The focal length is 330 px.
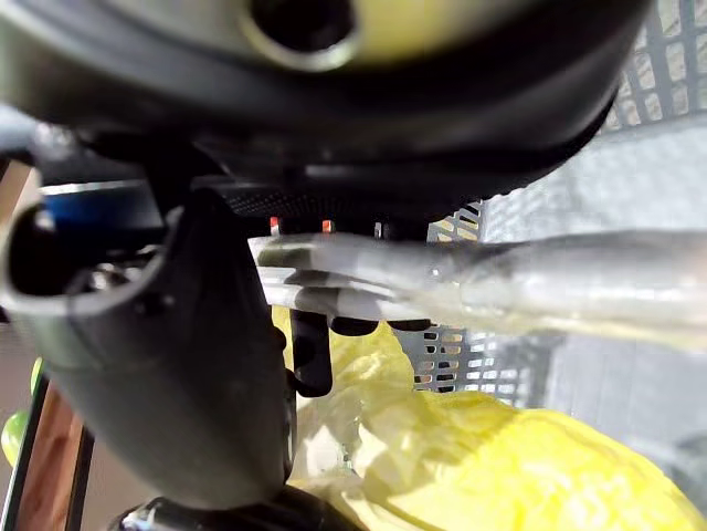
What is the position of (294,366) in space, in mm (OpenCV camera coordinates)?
(-24, 35, 120)

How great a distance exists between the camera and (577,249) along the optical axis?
0.220 ft

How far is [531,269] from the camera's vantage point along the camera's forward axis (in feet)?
0.224

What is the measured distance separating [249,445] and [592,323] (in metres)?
0.077

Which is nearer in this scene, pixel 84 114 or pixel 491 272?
pixel 84 114

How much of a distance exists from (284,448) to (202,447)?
0.026m

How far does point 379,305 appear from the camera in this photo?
9.4 centimetres

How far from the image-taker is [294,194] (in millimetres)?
62

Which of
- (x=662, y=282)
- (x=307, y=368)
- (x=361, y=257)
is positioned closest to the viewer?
(x=662, y=282)

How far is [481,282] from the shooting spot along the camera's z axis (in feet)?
0.241

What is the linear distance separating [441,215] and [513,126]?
0.085 feet

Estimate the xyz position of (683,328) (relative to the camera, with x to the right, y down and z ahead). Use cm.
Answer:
(6.3, 1.1, 6.4)

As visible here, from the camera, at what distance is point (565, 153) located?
0.201 ft

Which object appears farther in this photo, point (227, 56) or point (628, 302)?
point (628, 302)

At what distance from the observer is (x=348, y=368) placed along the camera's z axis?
5.79 inches

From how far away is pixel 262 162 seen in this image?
5.2 cm

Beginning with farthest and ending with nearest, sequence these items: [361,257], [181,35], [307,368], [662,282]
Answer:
[307,368]
[361,257]
[662,282]
[181,35]

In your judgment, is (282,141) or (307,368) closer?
(282,141)

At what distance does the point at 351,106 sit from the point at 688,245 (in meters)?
0.071

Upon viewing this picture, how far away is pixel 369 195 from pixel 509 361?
27.0 cm

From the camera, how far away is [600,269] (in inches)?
2.52

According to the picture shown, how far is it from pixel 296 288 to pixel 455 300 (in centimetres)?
4.7

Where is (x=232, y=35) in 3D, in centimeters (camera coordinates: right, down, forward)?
(-1.4, -2.7, 3.8)
